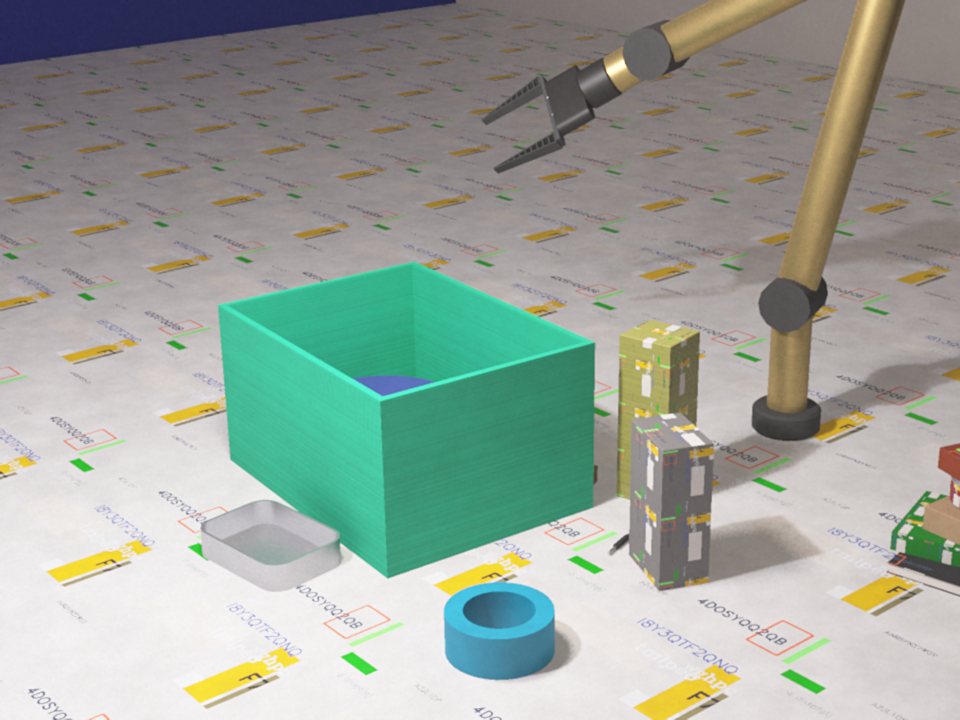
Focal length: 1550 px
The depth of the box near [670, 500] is 5.5 ft.
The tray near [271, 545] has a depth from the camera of 6.0 ft.
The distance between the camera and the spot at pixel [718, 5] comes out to 6.6 ft.
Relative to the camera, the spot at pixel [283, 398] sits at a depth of 6.2 ft.
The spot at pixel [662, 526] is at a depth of 5.6 ft.
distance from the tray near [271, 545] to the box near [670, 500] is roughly 1.6 ft
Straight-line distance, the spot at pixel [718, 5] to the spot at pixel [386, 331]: 2.0 ft.
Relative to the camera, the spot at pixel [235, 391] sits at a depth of 6.6 ft.
